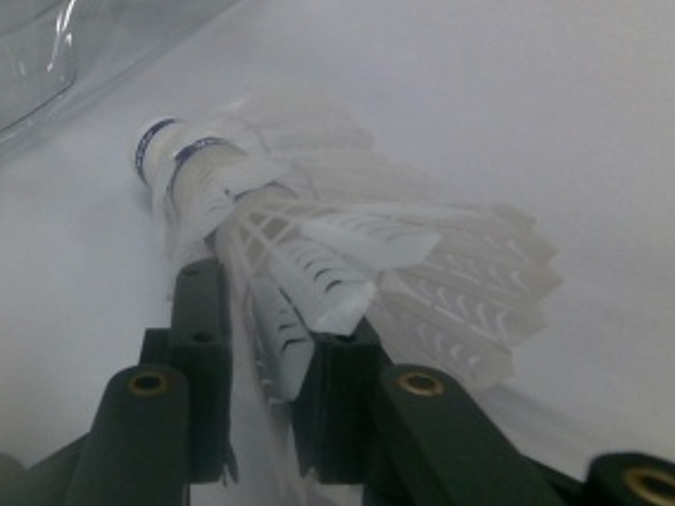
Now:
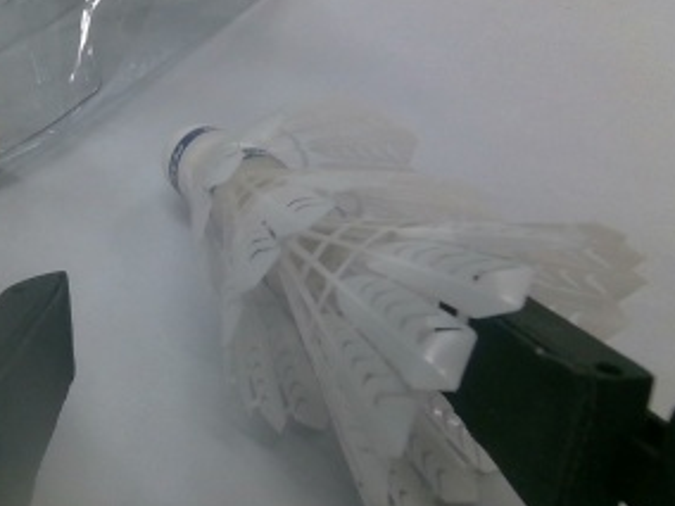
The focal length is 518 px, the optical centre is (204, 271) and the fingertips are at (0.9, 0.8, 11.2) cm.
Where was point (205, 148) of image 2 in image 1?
[169, 139]
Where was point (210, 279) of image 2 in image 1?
[165, 257]
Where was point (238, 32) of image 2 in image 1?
[219, 29]
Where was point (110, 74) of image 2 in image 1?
[86, 69]
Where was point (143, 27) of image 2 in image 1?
[120, 24]
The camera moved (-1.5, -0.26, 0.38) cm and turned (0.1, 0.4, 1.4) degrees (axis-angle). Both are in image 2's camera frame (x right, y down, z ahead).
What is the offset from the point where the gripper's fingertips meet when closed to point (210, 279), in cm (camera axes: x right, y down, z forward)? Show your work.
Match in image 1: (165, 257)
Lens distortion: small
With the camera's turn undone = (165, 257) rotated by (-0.1, -0.4, -1.4) degrees = (161, 259)
Disparity in x = 161 - 210 = -49 px
Pixels from centre = 161 - 204 = -43 px
Depth = (focal length * move right - pixels from centre * move ahead) / disparity = (518 * (-1.5) - (-43) * 0.38) / (-49) = (-777 - (-16.34)) / (-49) = -760.66 / (-49) = 15.5 cm
Right of the camera = (x - centre x) * depth / focal length = (210 - 204) * 15.5 / 518 = 0.2 cm
Down from the camera = (y - centre y) * depth / focal length = (279 - 271) * 15.5 / 518 = 0.2 cm
Offset = (right, down, depth) - fingertips = (0.2, 0.2, 15.5) - (0.9, 0.8, 11.2) = (-0.7, -0.6, 4.3) cm
Between the fingers? no
